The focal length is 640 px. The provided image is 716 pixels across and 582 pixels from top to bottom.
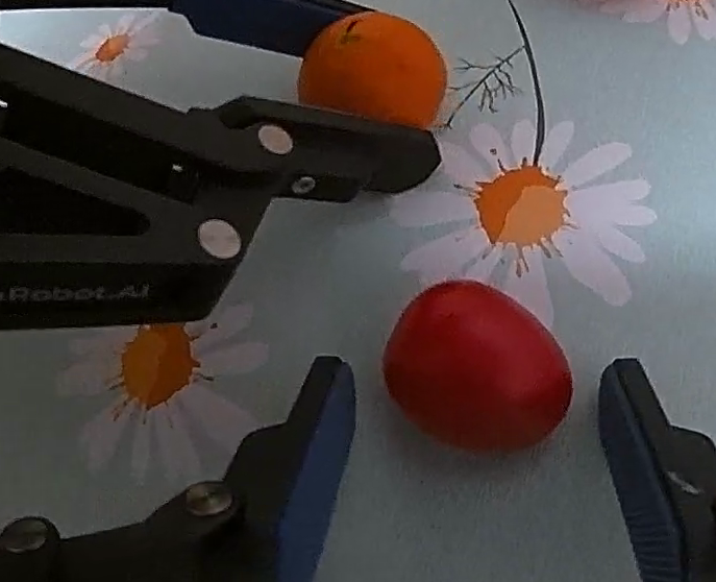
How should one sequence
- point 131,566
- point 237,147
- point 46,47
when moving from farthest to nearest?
1. point 46,47
2. point 237,147
3. point 131,566

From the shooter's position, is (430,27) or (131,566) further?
(430,27)

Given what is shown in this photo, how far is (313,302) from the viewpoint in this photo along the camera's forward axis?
14.8cm

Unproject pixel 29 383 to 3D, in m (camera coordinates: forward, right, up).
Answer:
(0.159, -0.091, -0.027)

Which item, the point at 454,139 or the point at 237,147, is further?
the point at 454,139

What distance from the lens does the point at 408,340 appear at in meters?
0.115

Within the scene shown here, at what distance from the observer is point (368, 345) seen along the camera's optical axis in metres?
0.140

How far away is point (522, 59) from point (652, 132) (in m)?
0.043

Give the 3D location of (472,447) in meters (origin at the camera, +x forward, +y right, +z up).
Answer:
(0.112, 0.020, -0.029)

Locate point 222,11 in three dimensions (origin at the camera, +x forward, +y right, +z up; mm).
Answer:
(144, -35, 67)

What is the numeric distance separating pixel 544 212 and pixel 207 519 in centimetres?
10.2

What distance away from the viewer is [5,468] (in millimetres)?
150

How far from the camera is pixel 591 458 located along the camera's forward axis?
117mm

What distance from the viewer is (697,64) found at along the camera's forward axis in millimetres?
149

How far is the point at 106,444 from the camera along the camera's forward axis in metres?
0.145

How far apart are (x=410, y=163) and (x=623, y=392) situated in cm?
7.1

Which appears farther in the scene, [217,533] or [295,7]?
[295,7]

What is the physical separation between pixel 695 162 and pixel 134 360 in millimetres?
147

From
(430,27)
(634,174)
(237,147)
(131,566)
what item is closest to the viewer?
(131,566)

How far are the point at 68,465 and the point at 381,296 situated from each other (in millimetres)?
90

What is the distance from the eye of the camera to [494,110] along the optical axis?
15.8 cm

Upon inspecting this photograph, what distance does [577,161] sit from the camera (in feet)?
0.478

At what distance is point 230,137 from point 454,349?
0.176 ft
